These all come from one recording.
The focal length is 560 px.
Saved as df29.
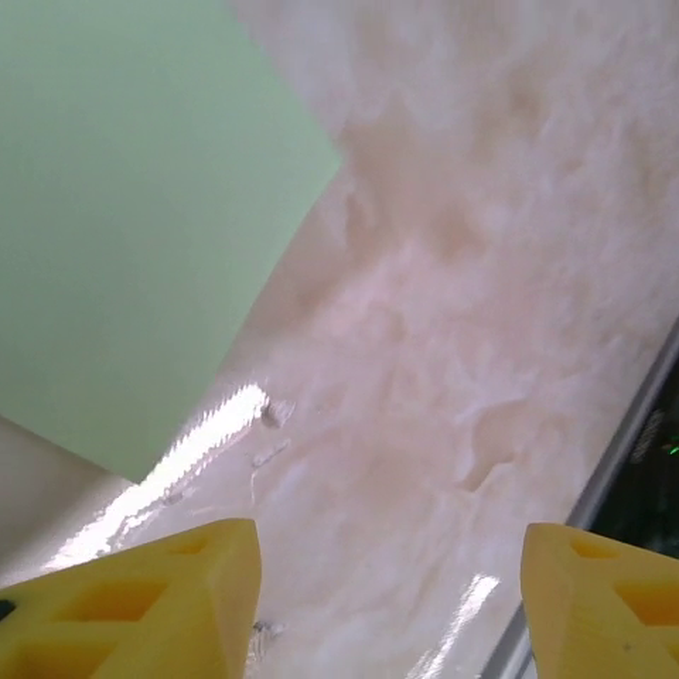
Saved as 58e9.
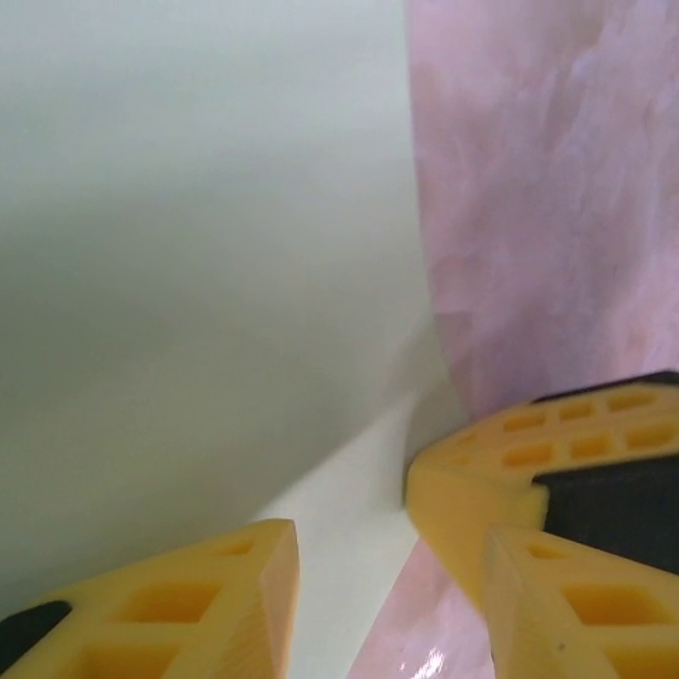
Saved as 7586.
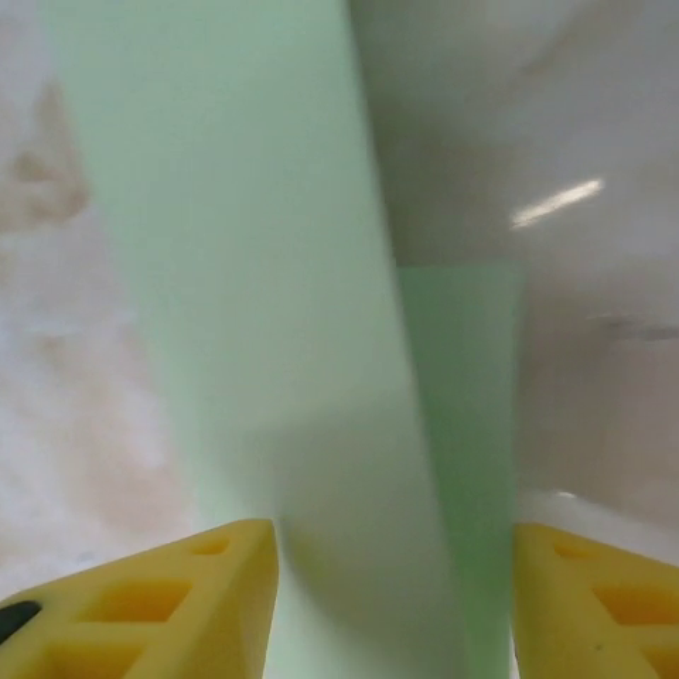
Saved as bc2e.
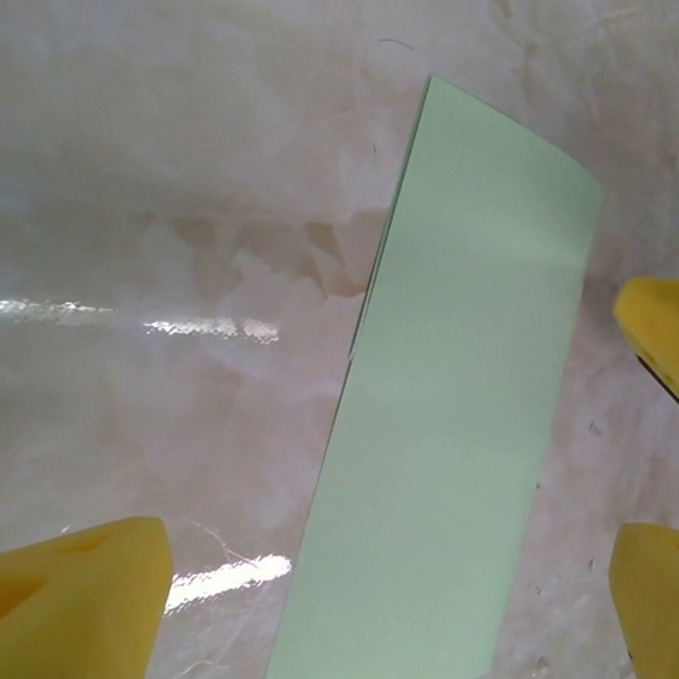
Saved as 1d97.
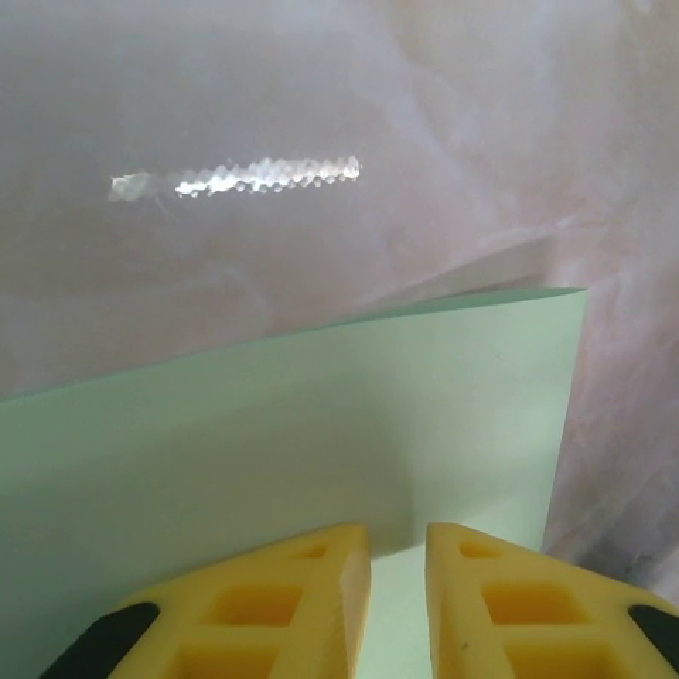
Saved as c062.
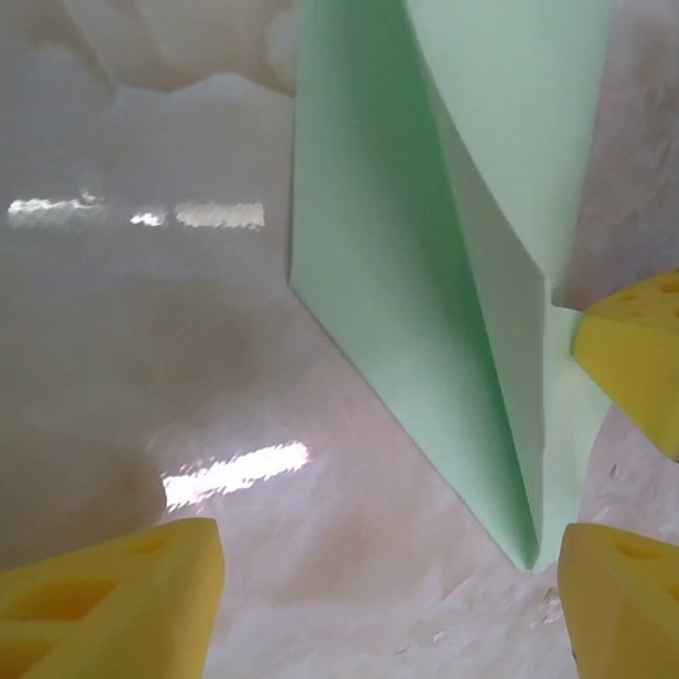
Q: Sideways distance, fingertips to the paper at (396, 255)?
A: 0.1 centimeters to the right.
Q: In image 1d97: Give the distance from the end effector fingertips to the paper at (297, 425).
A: 3.3 centimeters.
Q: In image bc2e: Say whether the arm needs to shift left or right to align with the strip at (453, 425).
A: Right.
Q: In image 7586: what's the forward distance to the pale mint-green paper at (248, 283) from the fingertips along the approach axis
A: 1.8 centimeters.
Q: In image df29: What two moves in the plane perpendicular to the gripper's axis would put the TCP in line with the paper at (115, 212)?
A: 5.4 centimeters to the left, 4.8 centimeters up.
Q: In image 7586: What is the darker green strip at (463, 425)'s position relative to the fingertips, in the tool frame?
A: 1.3 centimeters to the right, 1.4 centimeters up, 1.7 centimeters forward.
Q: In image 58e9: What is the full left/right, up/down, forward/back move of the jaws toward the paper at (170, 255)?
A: 3.3 centimeters to the left, 4.7 centimeters up, 1.1 centimeters forward.
